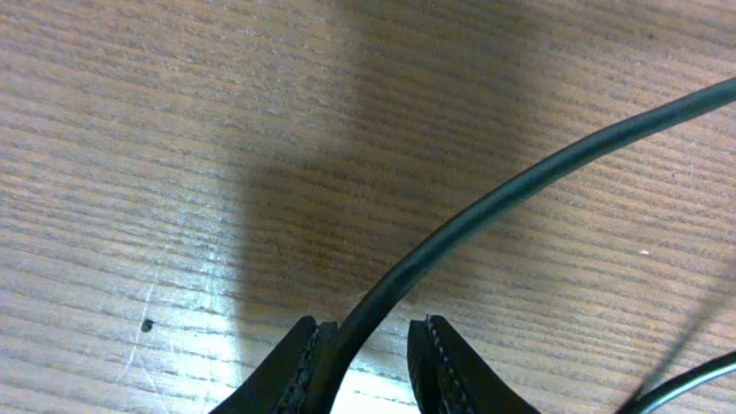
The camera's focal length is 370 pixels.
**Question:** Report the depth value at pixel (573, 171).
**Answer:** It's about 11.2 centimetres away.

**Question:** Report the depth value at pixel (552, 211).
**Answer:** It's about 11.3 centimetres away.

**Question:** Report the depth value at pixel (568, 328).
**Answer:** It's about 11.7 centimetres away.

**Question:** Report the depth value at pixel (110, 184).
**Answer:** It's about 10.2 centimetres away.

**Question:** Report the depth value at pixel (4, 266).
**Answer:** It's about 10.2 centimetres away.

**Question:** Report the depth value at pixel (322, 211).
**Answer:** It's about 10.8 centimetres away.

